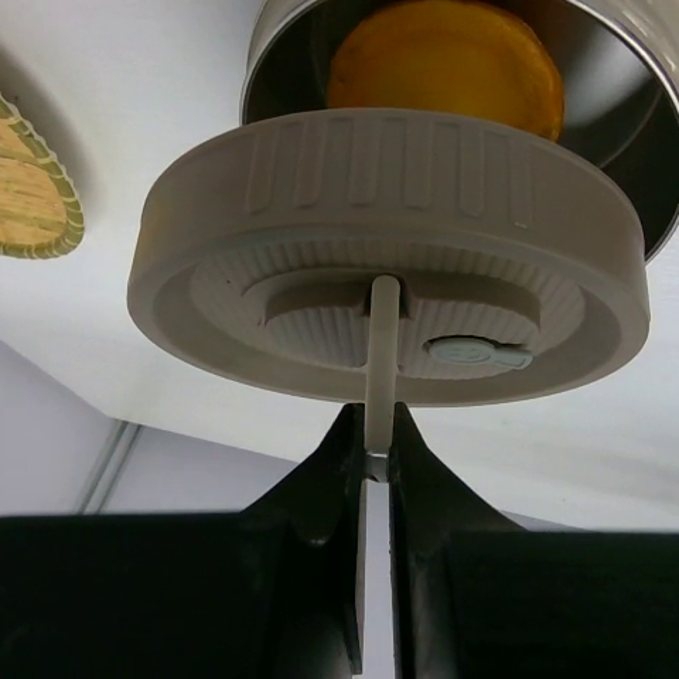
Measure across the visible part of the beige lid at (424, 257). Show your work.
Physical size ≈ 9.4 cm
Edges: (138, 242), (643, 269)
Size in pixels = √((643 - 138)² + (269 - 242)²) = 506 px
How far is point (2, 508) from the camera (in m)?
0.62
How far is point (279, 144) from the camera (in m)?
0.09
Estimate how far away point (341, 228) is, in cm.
8.1
